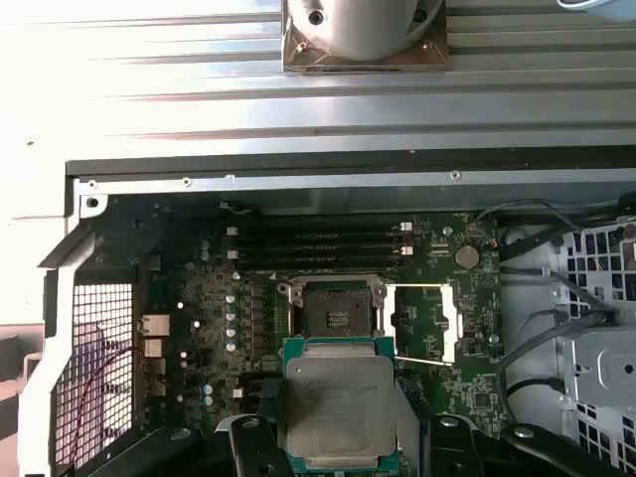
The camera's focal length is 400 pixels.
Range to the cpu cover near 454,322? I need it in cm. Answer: about 29.2 cm
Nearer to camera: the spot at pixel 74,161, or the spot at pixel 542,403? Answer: the spot at pixel 74,161
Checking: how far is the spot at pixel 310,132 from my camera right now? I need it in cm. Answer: about 38.1 cm
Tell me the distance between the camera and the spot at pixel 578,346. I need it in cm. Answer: about 25.8 cm
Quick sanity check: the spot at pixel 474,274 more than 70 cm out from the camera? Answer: nope
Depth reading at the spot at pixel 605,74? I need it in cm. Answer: about 37.5 cm
